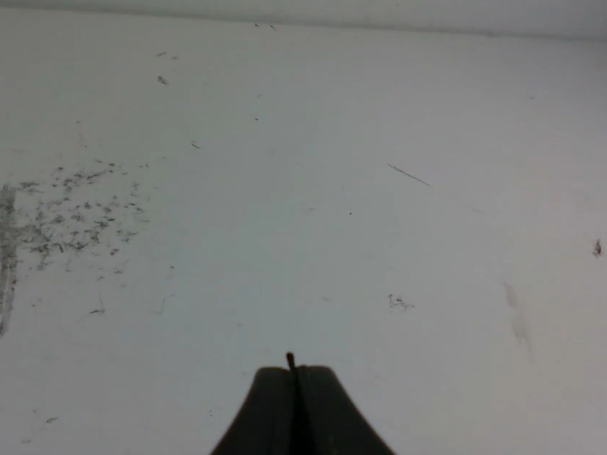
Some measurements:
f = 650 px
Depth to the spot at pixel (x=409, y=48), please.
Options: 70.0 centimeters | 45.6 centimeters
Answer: 70.0 centimeters
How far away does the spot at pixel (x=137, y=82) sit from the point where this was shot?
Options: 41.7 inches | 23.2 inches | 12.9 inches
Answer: 23.2 inches
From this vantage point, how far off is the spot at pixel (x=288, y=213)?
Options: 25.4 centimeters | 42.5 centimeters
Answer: 42.5 centimeters
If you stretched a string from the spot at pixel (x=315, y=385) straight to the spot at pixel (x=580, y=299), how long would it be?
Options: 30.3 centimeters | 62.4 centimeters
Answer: 30.3 centimeters
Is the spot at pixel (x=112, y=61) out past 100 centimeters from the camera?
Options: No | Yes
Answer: No
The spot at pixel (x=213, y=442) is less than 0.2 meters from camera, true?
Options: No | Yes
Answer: No
